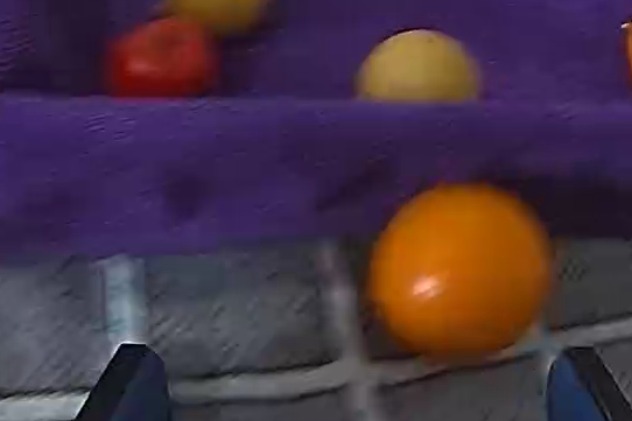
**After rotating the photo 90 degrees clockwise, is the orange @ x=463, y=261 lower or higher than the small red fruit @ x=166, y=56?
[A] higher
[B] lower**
B

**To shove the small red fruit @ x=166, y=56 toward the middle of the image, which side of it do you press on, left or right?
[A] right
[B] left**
B

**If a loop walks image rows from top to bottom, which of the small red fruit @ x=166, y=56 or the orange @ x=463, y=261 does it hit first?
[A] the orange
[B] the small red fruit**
B

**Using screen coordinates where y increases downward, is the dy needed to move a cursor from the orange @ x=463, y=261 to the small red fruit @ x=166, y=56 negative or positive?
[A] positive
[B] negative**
B

